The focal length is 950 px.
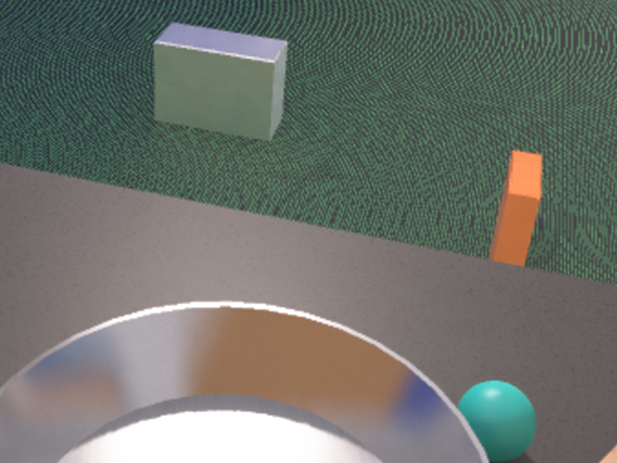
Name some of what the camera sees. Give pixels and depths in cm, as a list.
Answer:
- ball (498, 419): 47.9 cm

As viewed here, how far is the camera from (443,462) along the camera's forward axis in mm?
462

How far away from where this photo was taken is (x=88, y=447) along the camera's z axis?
0.482 m

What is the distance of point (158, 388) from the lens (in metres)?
0.510

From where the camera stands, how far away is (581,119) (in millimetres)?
2793

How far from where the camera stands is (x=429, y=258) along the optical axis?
2.094 feet

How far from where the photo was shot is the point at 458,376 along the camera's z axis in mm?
551

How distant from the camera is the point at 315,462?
0.487 metres
